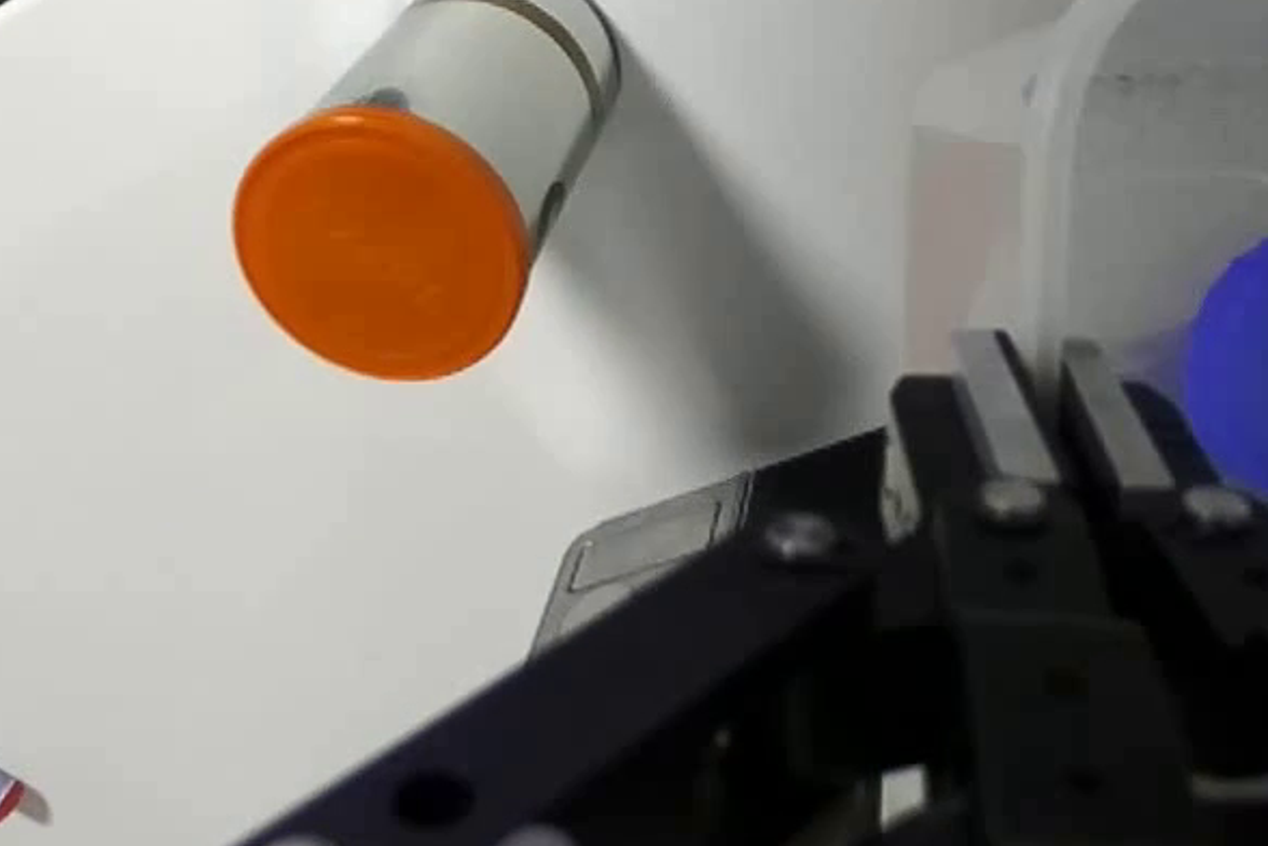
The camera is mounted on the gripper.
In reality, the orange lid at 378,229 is 8 cm wide.
